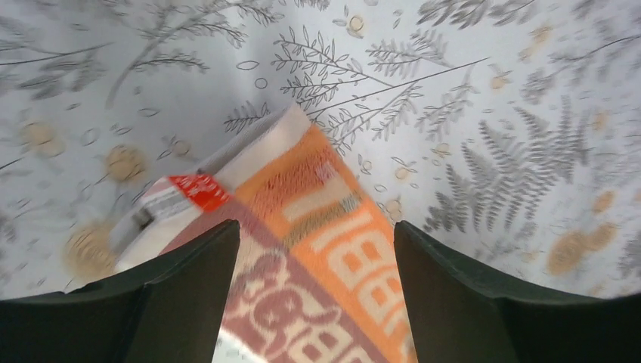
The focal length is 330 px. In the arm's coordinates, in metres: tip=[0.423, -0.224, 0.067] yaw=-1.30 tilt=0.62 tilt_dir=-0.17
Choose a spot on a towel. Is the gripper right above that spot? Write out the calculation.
Towel: at (314, 310)
Going straight down, the gripper lands at: (294, 194)
Error right in the image ≈ 0.013 m
Error up in the image ≈ -0.088 m
Image right, in the arm's axes = (cos(yaw), sin(yaw)) = (cos(-1.30), sin(-1.30)) = (0.267, -0.964)
Image up, in the arm's axes = (-sin(yaw), cos(yaw)) = (0.964, 0.267)
Move = error right × image right + error up × image up = 0.013 × (0.267, -0.964) + (-0.088) × (0.964, 0.267) = (-0.081, -0.036) m
New position = tip + move = (0.423, -0.224) + (-0.081, -0.036) = (0.342, -0.260) m
Length of the move = √((-0.081)² + (-0.036)²) = 0.089 m
Lined up (within 0.02 m)? 0.089 ≥ 0.02, so no
